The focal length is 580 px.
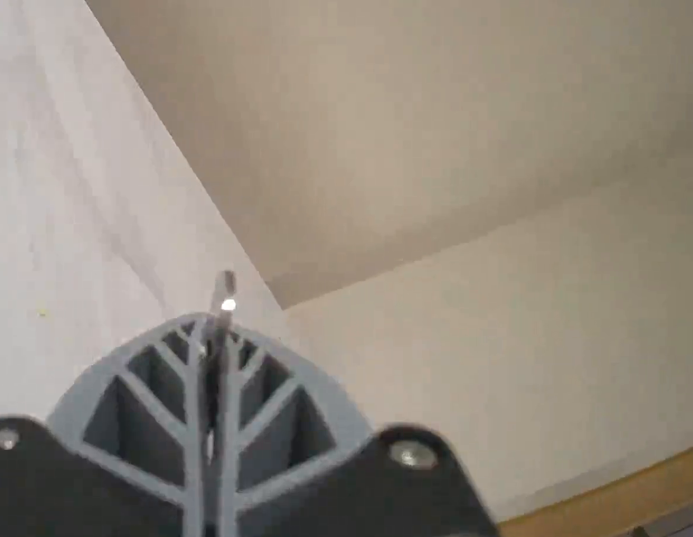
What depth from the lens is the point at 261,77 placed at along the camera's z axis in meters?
0.96

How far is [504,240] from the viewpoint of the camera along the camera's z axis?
1.40 metres

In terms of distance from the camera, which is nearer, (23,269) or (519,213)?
(23,269)

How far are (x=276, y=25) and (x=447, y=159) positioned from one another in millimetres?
482

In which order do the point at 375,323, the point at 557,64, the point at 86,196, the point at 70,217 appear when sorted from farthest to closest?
the point at 375,323 → the point at 557,64 → the point at 86,196 → the point at 70,217

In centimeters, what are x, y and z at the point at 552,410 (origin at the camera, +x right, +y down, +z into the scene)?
(38.1, 26.4, 114.1)

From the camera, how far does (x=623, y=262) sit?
1.27 meters

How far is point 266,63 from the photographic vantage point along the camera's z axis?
941 millimetres

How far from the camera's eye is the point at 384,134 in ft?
3.69

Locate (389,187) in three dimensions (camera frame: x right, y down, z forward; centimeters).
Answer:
(10.0, -16.5, 123.5)

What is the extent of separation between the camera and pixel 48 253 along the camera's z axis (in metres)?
0.38

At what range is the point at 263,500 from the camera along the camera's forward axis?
0.08 metres

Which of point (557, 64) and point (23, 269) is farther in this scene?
point (557, 64)

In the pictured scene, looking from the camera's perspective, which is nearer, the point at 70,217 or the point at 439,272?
the point at 70,217

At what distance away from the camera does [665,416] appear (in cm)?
107.6

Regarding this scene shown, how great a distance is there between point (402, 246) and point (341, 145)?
35.2 centimetres

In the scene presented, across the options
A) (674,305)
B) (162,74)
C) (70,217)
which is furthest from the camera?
(674,305)

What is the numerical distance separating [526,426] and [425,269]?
42.3cm

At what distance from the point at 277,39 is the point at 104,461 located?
0.93 metres

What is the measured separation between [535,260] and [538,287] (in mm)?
70

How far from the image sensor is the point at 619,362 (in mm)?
1153

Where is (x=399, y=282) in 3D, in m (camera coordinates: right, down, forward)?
(0.131, 0.038, 1.422)

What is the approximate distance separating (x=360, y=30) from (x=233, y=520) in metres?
0.97
